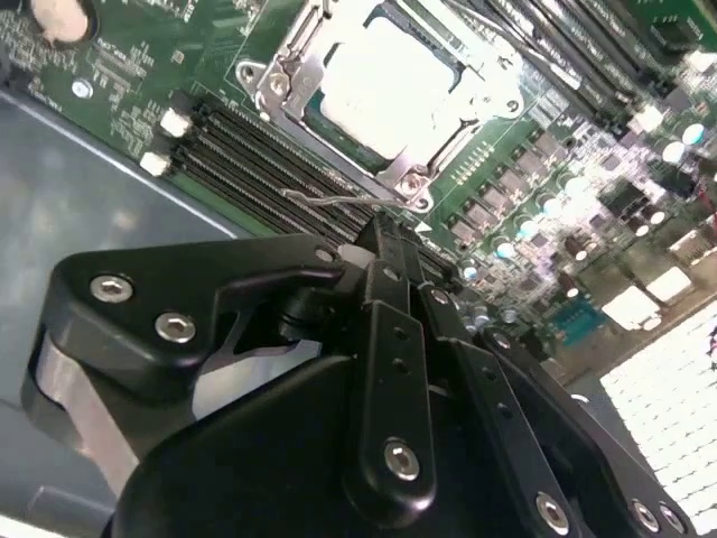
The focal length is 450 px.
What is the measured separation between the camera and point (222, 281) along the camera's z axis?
8.5 centimetres

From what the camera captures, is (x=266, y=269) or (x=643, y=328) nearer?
(x=266, y=269)

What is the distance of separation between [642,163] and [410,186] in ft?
0.34

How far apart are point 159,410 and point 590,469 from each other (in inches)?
3.20

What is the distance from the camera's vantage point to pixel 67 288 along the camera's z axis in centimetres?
6.7

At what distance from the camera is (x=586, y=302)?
23.2cm

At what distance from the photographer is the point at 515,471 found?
0.225ft

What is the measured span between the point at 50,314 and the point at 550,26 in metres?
0.18

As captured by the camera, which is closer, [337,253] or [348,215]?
[337,253]

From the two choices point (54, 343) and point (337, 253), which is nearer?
point (54, 343)

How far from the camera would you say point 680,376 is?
18.5 centimetres

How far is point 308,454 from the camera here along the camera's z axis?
64 mm

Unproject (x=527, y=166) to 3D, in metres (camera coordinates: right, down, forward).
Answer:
(0.073, -0.043, 0.190)

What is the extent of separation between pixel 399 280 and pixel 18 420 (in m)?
0.25

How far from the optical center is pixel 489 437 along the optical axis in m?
0.07

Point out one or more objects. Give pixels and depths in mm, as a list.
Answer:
- shiny silver cpu cover (465, 133): 185 mm

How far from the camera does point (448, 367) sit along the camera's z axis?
0.322 ft

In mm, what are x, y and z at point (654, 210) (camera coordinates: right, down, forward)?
(134, -26, 198)
